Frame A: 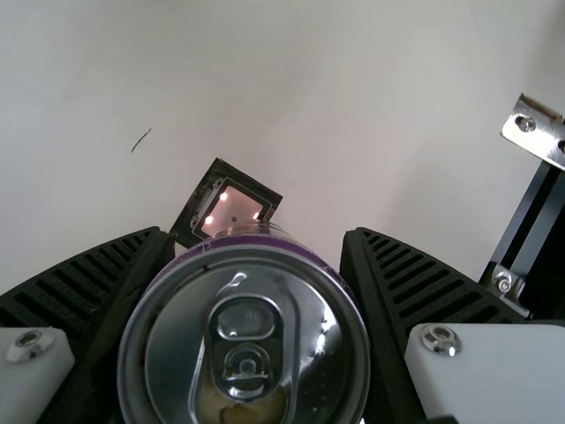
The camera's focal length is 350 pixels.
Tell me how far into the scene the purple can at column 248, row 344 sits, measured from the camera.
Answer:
8.2 cm
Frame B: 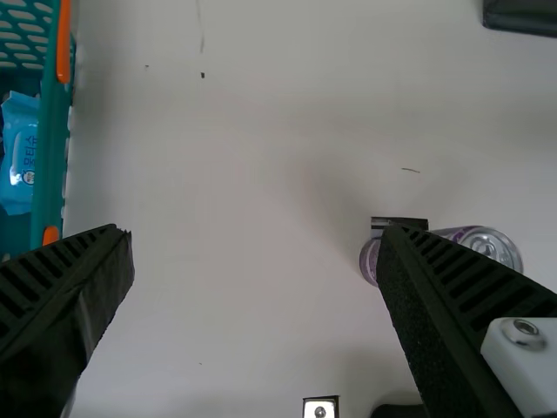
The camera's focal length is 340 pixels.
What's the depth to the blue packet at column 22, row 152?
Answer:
39.2 cm
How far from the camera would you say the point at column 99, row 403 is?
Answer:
30.6 cm
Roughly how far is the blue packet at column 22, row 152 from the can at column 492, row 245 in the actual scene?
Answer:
48.6 cm
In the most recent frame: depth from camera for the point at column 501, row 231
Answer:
40.3 cm
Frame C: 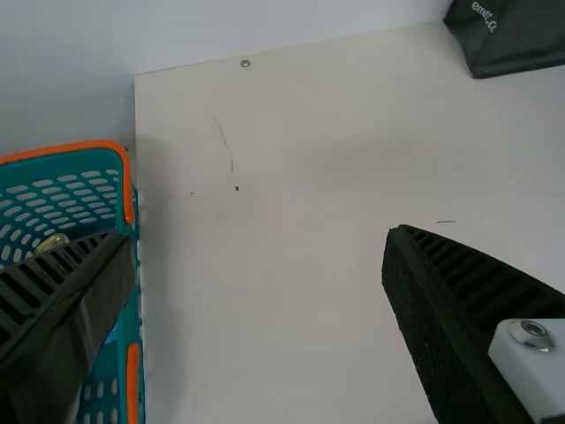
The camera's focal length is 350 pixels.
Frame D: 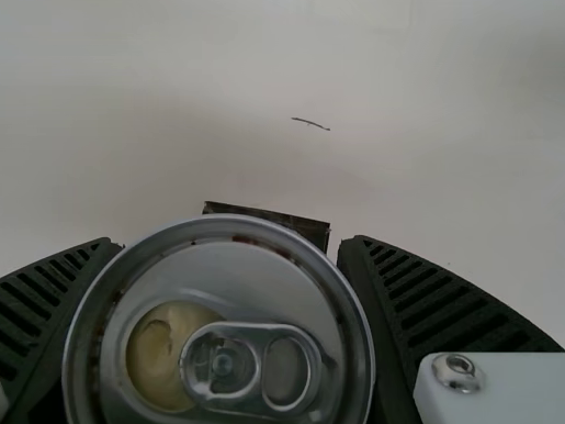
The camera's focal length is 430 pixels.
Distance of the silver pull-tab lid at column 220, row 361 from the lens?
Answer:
8.3 cm
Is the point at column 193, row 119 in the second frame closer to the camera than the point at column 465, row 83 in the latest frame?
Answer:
no
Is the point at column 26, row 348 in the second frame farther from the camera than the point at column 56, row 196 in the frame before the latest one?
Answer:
no
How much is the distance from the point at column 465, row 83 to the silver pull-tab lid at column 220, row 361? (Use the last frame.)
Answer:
24.1 cm
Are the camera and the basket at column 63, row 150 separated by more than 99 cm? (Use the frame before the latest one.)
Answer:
no
